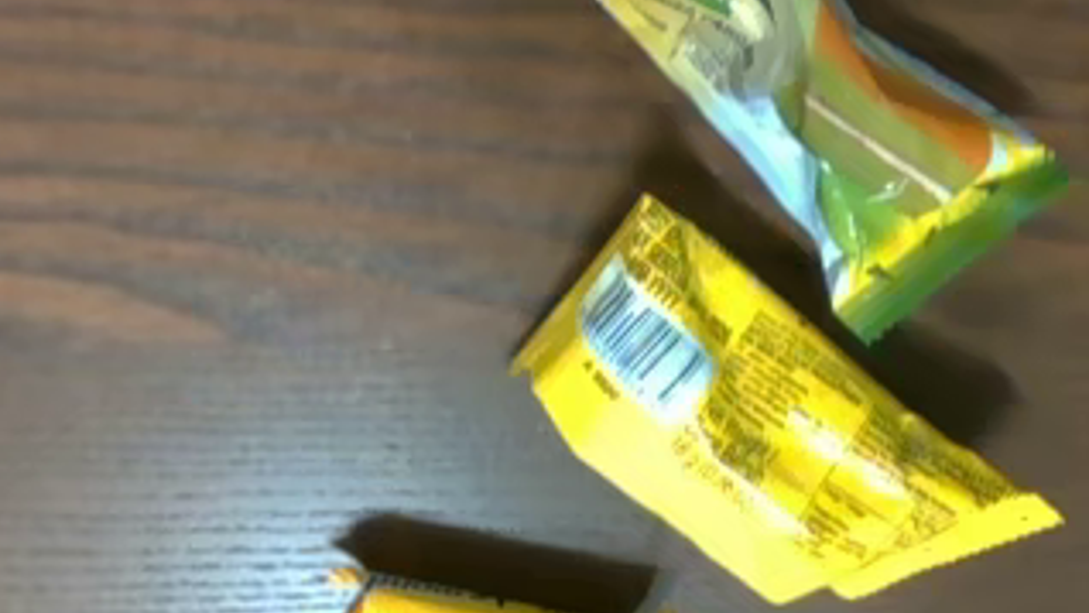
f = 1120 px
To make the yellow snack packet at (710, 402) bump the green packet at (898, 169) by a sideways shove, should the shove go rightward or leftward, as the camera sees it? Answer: rightward
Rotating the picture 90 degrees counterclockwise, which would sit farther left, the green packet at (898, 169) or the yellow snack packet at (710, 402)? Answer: the green packet
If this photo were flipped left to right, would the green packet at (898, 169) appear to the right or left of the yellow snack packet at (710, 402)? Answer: left
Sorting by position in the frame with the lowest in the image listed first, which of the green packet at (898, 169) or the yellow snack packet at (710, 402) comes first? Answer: the yellow snack packet
